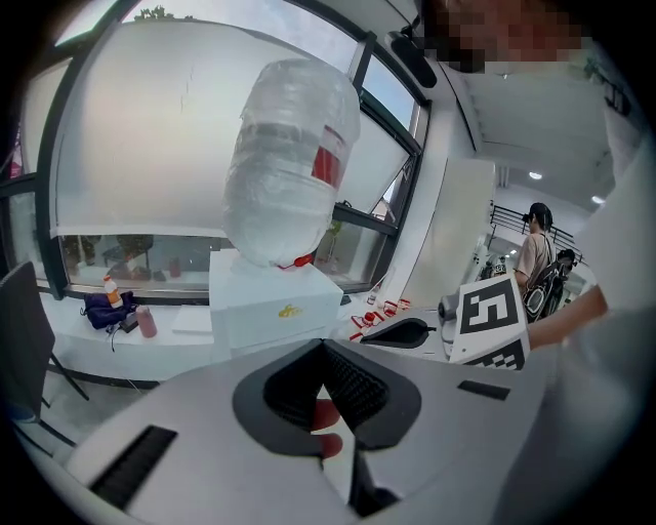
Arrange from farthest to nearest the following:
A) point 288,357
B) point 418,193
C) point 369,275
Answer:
point 369,275, point 418,193, point 288,357

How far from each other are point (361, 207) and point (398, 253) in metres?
0.573

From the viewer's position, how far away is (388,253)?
149.6 cm

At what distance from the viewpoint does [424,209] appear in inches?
48.42

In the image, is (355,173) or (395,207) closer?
(355,173)

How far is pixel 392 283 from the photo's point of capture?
57.44 inches

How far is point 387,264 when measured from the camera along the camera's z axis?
1.504 m

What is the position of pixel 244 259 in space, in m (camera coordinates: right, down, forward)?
(-0.207, -0.009, 0.360)

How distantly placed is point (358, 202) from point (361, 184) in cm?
17.2

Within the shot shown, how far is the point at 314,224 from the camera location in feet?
0.985

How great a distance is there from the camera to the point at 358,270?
1.631m

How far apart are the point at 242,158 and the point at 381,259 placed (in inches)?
60.20

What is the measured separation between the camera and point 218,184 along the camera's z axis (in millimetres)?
611

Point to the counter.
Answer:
[82, 345]

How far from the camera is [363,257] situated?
1.584 meters

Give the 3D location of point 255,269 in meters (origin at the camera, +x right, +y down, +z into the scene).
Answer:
(-0.160, 0.013, 0.328)

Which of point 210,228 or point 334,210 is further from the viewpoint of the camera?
point 334,210

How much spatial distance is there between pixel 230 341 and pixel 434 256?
4.711 ft
